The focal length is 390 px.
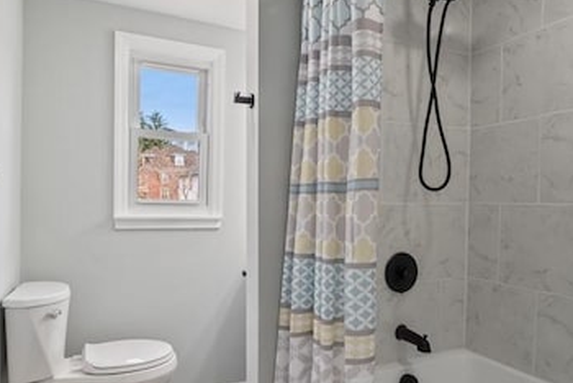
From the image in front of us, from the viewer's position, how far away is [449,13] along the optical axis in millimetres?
1782

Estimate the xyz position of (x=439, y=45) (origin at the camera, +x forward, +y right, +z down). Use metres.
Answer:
(1.66, 0.62, -0.60)

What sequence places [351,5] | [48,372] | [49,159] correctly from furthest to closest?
[49,159] > [48,372] > [351,5]

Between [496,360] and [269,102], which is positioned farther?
[496,360]

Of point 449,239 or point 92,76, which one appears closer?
point 449,239

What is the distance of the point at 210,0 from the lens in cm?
215

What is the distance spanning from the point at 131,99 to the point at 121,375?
1510 mm

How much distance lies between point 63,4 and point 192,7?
2.25 ft

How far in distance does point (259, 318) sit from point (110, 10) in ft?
6.17

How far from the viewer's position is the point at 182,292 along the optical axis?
2307mm

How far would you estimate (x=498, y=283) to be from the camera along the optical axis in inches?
67.7

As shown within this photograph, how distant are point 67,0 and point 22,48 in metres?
0.36

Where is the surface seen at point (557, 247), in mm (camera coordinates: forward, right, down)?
(1526, 1007, 214)

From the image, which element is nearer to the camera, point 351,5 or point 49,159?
point 351,5

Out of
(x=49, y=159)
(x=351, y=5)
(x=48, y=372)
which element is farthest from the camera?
(x=49, y=159)

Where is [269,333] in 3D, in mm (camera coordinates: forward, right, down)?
(1464, -71, 535)

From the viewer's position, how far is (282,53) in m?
1.48

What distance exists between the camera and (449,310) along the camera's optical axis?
5.92 ft

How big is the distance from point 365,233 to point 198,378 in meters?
1.69

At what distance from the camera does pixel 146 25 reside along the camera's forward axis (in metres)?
2.25

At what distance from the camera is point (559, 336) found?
1515 millimetres

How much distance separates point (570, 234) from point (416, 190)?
55 centimetres

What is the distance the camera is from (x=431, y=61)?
5.69 feet
